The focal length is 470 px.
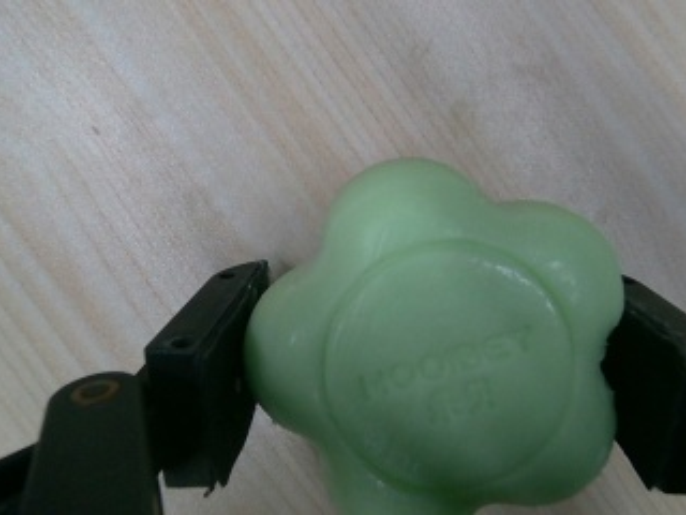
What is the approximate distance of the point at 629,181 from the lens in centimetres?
10.1

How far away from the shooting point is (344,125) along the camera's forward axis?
10.2cm

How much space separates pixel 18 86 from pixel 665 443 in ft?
0.456

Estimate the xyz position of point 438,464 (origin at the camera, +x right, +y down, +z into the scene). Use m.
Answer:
(0.014, 0.030, 0.066)

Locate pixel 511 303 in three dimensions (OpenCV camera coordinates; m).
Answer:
(0.024, 0.006, 0.064)

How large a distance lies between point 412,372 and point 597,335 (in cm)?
3.0

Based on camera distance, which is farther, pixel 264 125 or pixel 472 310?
pixel 264 125

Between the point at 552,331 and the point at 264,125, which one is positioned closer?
the point at 552,331

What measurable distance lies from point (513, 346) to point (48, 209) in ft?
0.333

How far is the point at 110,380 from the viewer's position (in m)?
0.068

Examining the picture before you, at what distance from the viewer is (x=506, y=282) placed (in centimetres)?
6.4

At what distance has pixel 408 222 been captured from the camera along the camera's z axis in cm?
6.6

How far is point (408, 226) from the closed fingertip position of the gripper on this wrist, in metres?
0.048

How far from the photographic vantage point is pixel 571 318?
0.218ft

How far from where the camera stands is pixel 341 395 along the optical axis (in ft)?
0.220

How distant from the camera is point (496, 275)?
0.064 m

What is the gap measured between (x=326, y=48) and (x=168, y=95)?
3.6 centimetres

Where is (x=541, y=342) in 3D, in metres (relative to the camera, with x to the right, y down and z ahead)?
(0.028, 0.012, 0.064)

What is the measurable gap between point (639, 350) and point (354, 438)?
47 millimetres

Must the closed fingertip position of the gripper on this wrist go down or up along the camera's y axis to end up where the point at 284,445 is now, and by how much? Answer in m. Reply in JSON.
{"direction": "down", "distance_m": 0.037}

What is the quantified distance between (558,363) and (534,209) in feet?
0.077

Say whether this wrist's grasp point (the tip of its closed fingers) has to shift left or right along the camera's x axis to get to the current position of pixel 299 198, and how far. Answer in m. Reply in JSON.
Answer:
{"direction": "left", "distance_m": 0.026}

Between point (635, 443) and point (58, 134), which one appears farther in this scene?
point (58, 134)

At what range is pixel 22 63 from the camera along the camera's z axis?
104 millimetres

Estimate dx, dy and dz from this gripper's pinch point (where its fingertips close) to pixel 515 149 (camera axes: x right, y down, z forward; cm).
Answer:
(2.2, -3.1, -1.0)
